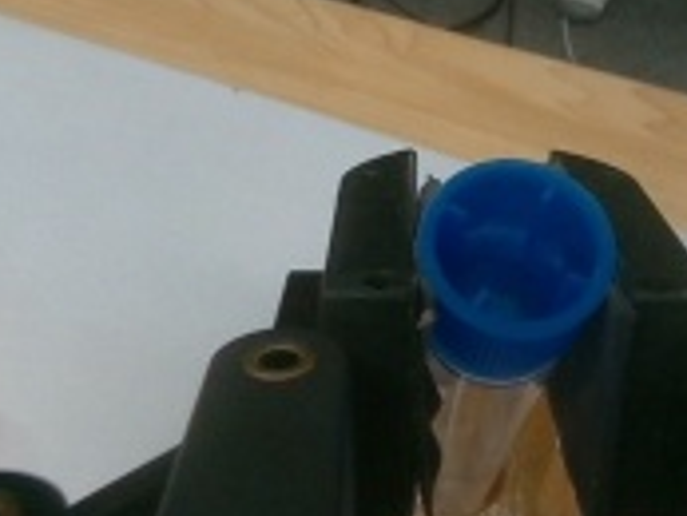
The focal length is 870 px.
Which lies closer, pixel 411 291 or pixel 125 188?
pixel 411 291

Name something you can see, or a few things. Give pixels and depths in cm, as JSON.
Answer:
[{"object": "blue-capped tube", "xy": [514, 252], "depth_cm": 8.7}]

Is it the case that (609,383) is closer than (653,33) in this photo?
Yes

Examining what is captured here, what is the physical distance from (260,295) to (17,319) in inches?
3.24

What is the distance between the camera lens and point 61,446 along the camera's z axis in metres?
0.273

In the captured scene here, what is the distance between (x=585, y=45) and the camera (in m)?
1.330

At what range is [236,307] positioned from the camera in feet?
0.985

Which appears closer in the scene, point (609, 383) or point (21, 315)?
point (609, 383)

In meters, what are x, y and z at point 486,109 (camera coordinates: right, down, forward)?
(0.065, -0.067, 0.382)

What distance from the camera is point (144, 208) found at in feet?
1.085

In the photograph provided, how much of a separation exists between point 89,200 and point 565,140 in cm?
19.8

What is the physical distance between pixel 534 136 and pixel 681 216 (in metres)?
0.071

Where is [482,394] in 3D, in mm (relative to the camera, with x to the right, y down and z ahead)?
(15, 14, 93)

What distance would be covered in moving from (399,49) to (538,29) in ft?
3.394

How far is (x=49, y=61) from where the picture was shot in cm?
38.7

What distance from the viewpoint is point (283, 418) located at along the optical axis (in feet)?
0.211

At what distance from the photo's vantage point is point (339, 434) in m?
0.062

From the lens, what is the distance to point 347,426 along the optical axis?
0.211 feet
